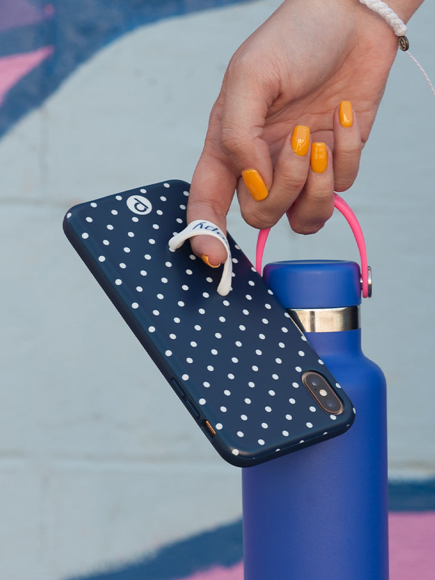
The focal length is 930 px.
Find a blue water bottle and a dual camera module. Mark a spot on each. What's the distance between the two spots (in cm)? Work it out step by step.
Blue water bottle: pixel (331, 473), depth ≈ 44.8 cm
Dual camera module: pixel (322, 392), depth ≈ 44.4 cm
Offset in the image plane ≈ 4.0 cm
Depth offset = 44.8 − 44.4 = 0.4 cm
Straight-line distance = √(offset in the image plane² + depth offset²) = √(4.0² + 0.4²) = 4.0 cm
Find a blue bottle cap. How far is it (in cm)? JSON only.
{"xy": [315, 283], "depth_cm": 47.0}
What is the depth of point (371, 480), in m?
0.456
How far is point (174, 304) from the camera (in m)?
0.442
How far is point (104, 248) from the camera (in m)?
0.446
